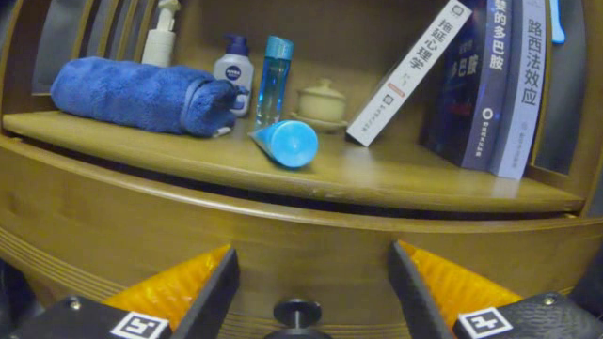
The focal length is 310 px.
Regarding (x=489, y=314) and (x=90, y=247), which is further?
(x=90, y=247)

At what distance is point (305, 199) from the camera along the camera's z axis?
7.38 inches

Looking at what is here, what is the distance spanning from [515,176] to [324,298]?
0.828ft

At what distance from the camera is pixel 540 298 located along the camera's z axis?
0.071 m

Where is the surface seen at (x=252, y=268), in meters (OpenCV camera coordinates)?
(-0.026, 0.060, 0.154)

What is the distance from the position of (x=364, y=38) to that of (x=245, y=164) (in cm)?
39.7

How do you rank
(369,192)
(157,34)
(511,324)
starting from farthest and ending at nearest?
(157,34) > (369,192) > (511,324)

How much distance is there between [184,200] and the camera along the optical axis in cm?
14.6

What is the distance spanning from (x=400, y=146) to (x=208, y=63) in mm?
348

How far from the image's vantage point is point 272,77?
1.339 ft

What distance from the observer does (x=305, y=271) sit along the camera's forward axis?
0.155 m

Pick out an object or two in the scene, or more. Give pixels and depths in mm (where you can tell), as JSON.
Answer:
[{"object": "light blue bottle", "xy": [285, 143], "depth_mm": 191}, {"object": "rolled blue towel", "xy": [139, 96], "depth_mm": 216}, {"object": "countertop", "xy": [365, 173]}, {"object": "pump bottle", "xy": [162, 35], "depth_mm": 372}, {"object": "white bottle", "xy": [234, 69], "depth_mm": 411}, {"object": "tall blue bottle", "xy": [274, 79], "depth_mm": 409}]

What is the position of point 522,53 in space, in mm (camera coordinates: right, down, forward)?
(229, -131, 236)

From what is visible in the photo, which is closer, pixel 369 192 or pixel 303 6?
pixel 369 192

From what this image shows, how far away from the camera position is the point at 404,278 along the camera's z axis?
126 mm

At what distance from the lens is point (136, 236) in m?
0.150

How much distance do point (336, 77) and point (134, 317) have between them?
48.8 cm

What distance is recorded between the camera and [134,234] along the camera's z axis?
150mm
